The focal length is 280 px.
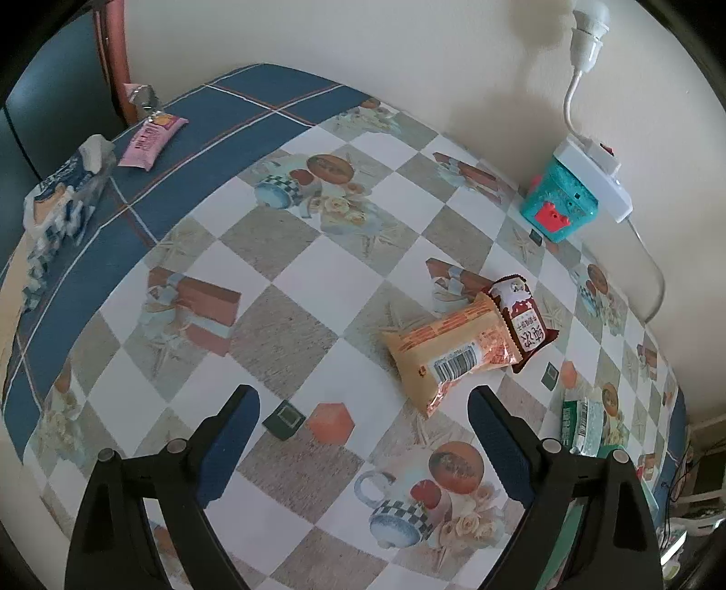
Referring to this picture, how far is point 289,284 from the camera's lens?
0.207 metres

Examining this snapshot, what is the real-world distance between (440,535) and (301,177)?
1.116 ft

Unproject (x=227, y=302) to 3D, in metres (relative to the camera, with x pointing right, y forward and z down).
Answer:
(-0.101, 0.192, -0.007)

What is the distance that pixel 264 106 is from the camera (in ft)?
0.953

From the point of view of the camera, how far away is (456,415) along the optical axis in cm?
19.5

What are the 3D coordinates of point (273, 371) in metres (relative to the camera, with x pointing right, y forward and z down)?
(-0.061, 0.182, 0.041)

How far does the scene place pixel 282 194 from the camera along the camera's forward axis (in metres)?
0.237

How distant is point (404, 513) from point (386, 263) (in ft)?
0.648

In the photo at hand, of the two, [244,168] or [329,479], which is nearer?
[329,479]

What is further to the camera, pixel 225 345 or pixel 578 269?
pixel 578 269

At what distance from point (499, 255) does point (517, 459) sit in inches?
9.55

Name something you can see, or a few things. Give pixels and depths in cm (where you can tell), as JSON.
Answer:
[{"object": "pink pack", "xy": [152, 139], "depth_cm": 20.6}, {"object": "tissue pack", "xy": [68, 191]}, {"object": "chair", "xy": [55, 86]}, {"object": "teal toy box", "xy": [561, 204], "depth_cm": 24.4}, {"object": "orange snack pack", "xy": [446, 352], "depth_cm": 17.6}, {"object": "white power strip", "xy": [599, 174]}]

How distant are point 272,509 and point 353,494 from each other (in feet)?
0.187

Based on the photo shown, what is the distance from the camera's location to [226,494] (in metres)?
0.143

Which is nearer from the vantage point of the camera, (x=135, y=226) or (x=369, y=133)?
(x=135, y=226)

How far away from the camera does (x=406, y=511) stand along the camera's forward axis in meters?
0.162

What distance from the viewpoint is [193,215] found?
21.2 cm

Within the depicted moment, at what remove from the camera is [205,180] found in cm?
22.9
